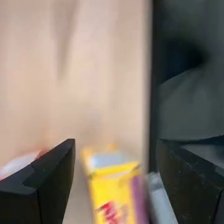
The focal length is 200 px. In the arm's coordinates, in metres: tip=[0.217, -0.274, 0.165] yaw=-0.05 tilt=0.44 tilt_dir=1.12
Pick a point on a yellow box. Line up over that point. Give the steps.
Yellow box: pixel (111, 187)
Going straight down, the gripper lands at: (85, 133)
Gap right in the image ≈ 0.011 m
Gap up in the image ≈ -0.041 m
Image right, in the arm's axes = (cos(yaw), sin(yaw)) = (cos(-0.05), sin(-0.05)) = (0.999, -0.050)
Image up, in the arm's axes = (-sin(yaw), cos(yaw)) = (0.050, 0.999)
Move = gap right * image right + gap up * image up = 0.011 * (0.999, -0.050) + (-0.041) * (0.050, 0.999) = (0.009, -0.042) m
Goal = tip + move = (0.217, -0.274) + (0.009, -0.042) = (0.226, -0.316) m
Distance to move = sqrt(0.009^2 + (-0.042)^2) = 0.043 m
Lined up before the move (within 0.02 m)? 0.043 >= 0.02, so no
